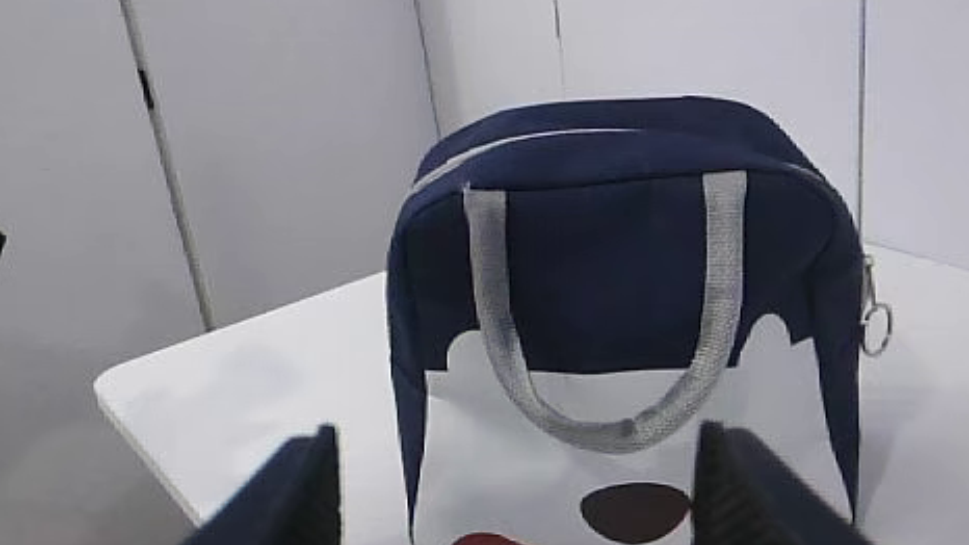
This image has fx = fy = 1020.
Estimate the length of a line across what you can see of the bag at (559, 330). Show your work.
Real size ≈ 23.8 cm
Opposite edges: (391, 340), (859, 314)
Apparent size = √((859 − 391)² + (340 − 314)²) = 469 px
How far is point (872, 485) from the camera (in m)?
0.58
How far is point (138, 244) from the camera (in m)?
1.19
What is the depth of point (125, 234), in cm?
117.8
